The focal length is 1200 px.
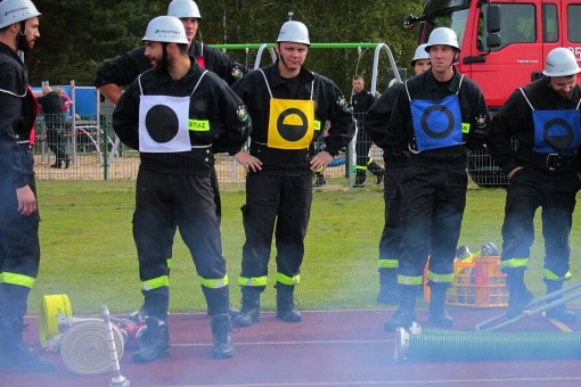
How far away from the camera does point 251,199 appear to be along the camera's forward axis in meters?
9.59

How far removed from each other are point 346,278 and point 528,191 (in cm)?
298

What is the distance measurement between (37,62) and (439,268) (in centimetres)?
3509

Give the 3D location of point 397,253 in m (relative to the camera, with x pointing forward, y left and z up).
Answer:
(10.40, -0.92, -0.52)

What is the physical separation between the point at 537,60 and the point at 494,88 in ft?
2.99

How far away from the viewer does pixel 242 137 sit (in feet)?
27.6

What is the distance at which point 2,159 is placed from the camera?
7782mm

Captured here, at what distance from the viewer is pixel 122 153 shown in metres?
32.6

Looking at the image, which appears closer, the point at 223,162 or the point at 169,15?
the point at 169,15

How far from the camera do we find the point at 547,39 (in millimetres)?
21543

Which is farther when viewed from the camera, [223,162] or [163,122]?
[223,162]

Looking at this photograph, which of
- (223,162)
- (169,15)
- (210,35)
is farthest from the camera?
(210,35)

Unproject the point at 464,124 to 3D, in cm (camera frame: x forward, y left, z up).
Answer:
(928, -134, 53)

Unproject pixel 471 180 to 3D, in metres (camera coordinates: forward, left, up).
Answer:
(24.18, -3.65, 0.27)

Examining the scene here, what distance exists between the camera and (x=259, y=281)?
9590mm

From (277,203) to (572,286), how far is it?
2415 mm

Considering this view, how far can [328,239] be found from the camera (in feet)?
49.1

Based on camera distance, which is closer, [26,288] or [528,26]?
[26,288]

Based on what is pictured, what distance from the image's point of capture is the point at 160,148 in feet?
26.8

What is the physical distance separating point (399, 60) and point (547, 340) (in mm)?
43354

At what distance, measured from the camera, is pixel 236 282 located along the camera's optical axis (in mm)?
11792

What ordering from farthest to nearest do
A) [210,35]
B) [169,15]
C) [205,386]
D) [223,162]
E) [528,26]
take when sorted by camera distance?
[210,35] → [223,162] → [528,26] → [169,15] → [205,386]

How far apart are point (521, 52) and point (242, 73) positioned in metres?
12.2
